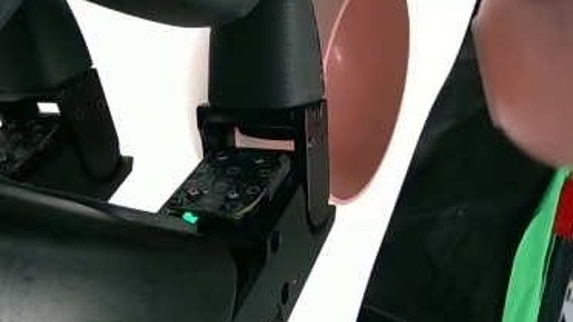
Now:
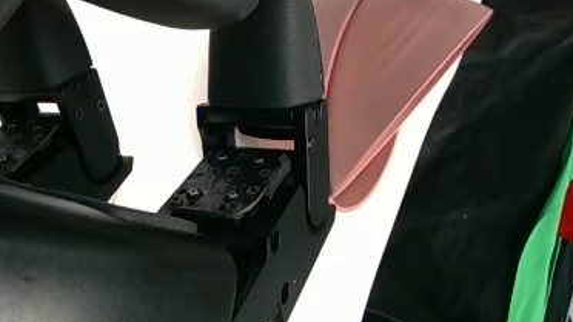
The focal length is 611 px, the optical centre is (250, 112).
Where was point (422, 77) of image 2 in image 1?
moved
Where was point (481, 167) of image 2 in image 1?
[476, 164]
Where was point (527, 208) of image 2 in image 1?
[522, 205]
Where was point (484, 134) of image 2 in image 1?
[479, 131]
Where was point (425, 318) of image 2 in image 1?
[420, 315]
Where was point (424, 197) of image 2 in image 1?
[419, 195]
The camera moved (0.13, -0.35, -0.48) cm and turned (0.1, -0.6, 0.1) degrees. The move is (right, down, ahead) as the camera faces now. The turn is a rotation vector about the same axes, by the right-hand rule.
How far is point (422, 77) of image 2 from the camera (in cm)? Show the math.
Same point in image 1: it moved, so can't triangulate
Depth by eye ≈ 24.9 cm
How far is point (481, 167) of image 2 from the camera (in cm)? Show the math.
Same point in image 1: (476, 164)
Lens distortion: small
With the camera's turn undone = (476, 164) rotated by (-0.1, 0.6, -0.1) degrees = (483, 165)
Shift in x = 483 - 481 = 2 px, too small to triangulate
Depth by eye ≈ 94.4 cm
